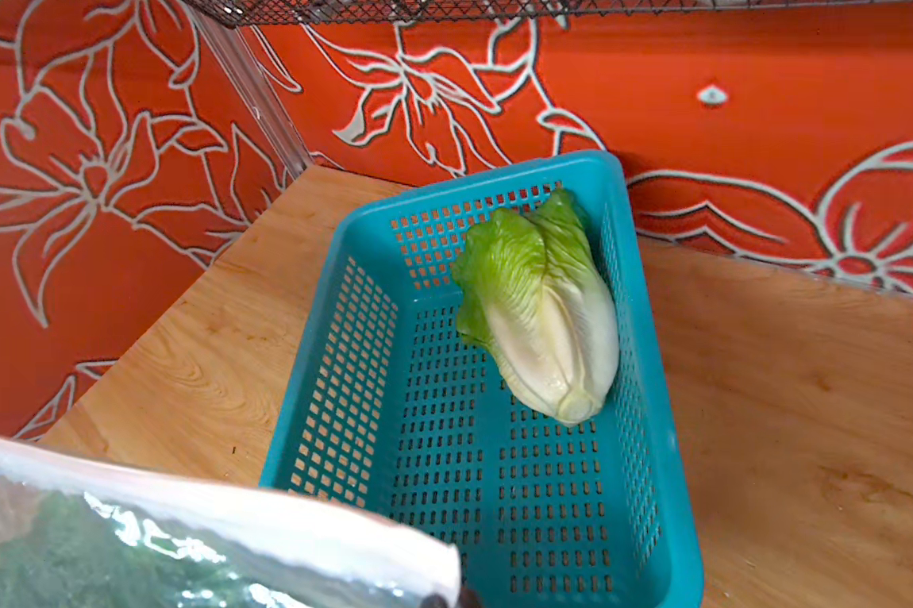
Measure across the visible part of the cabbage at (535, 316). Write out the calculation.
Real size: about 17.6 cm
Opposite edges: (496, 210), (575, 424)
Size in pixels = sqrt((575 - 496)^2 + (424 - 210)^2) = 228 px
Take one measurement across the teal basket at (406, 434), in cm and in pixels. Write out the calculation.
Real size: about 26.3 cm
Opposite edges: (263, 471), (667, 391)
Size in pixels = sqrt((667 - 263)^2 + (471 - 391)^2) = 412 px
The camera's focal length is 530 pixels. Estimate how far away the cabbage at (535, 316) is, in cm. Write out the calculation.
Distance from the camera = focal length * real size / size in pixels = 530 * 17.6 / 228 = 40.9 cm
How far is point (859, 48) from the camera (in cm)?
33.5
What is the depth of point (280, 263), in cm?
69.9
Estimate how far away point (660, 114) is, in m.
0.44
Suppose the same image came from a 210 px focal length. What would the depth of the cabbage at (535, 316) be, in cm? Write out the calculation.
Distance from the camera = focal length * real size / size in pixels = 210 * 17.6 / 228 = 16.2 cm
